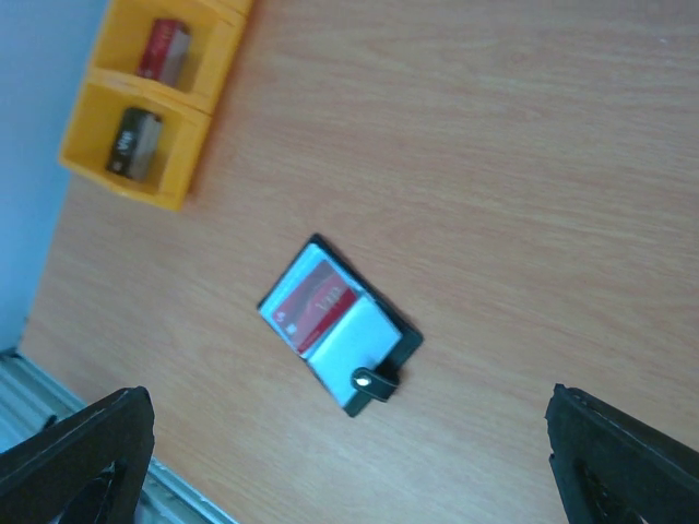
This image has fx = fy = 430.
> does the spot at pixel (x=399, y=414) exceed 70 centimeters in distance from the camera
No.
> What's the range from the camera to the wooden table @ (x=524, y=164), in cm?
About 36.5 centimeters.
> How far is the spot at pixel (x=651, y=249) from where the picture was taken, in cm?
31.8 centimeters.
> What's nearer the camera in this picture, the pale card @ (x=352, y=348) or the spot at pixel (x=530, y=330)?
It looks like the spot at pixel (x=530, y=330) is nearer.
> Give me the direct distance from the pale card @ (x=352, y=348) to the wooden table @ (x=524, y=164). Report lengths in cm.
About 22.4 centimeters, straight-line.
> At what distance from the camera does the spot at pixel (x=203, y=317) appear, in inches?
19.9 inches, roughly.
